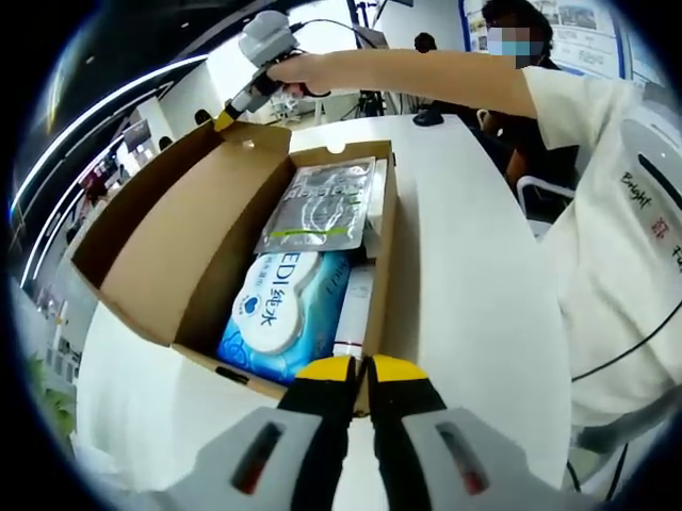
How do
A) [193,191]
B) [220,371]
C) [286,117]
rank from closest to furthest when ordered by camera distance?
[220,371] → [193,191] → [286,117]

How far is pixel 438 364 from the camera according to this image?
0.177 metres

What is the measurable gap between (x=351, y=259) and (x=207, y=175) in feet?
0.763

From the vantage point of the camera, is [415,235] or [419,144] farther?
[419,144]

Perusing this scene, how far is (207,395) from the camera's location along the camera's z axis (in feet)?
0.597

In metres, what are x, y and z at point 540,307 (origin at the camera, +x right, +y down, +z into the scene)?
(0.204, 0.054, 0.181)

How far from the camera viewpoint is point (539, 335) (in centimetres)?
16.3

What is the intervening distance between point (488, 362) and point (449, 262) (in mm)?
122

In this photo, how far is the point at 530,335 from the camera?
0.547ft

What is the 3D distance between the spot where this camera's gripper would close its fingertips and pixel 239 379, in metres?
0.077

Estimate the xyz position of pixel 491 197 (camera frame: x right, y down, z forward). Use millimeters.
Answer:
(216, -98, 301)

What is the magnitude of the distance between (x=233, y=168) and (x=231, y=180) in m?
0.027

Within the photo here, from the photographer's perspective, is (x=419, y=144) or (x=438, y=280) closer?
(x=438, y=280)

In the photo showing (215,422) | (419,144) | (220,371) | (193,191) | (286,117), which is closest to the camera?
(220,371)

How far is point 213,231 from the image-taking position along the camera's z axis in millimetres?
202

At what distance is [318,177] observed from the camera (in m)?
0.278

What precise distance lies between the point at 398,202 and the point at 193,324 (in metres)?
0.306

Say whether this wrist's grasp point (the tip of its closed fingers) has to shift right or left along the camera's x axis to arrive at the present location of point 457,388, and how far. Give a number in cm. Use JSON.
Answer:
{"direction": "right", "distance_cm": 9.2}

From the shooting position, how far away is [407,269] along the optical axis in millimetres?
249

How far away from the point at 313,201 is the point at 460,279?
18.6 cm

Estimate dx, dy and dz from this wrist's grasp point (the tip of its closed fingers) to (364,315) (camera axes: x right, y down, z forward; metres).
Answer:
(0.010, -0.002, 0.060)

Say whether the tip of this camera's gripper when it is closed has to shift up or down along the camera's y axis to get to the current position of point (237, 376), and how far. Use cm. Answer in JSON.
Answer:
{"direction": "down", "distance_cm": 2.4}

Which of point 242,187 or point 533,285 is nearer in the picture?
point 533,285

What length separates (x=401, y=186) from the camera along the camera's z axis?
0.352m

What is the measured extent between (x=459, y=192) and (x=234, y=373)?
0.367 meters

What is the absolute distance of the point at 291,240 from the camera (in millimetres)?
215

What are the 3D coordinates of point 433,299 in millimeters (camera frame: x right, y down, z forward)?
(79, 43, 220)
